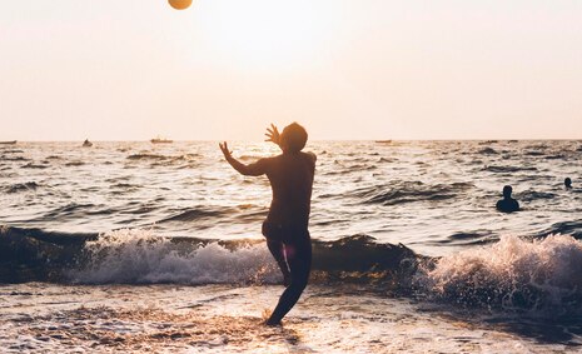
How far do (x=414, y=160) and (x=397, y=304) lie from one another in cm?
5034

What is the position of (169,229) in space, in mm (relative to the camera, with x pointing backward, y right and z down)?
(-18856, -3008, 1303)

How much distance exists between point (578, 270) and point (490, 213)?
10.5 meters

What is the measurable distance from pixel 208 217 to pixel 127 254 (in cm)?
660

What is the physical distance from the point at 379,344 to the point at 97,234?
10.6 m

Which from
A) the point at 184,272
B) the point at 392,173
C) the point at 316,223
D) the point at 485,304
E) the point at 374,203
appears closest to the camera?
the point at 485,304

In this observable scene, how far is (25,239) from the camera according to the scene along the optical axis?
16296 mm

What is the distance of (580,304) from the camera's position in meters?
10.2

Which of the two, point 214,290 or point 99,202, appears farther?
point 99,202

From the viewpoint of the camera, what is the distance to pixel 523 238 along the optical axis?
15987 millimetres

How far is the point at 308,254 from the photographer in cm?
864

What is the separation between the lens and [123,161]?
203ft

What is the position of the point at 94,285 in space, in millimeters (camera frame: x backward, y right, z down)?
(-12641, -3268, 1811)

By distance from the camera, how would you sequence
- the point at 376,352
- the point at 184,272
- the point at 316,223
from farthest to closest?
the point at 316,223 > the point at 184,272 > the point at 376,352

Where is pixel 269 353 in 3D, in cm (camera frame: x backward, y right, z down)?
(-740, -21, 172)

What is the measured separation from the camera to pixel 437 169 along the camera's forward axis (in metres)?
43.9

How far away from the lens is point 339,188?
30.6m

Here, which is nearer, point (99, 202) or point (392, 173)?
point (99, 202)

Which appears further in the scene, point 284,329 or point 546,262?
point 546,262

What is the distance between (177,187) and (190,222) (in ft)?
41.0

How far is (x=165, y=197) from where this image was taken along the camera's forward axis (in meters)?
27.0

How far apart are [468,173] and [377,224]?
73.7ft

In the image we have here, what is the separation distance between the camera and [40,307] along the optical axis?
10.2 metres
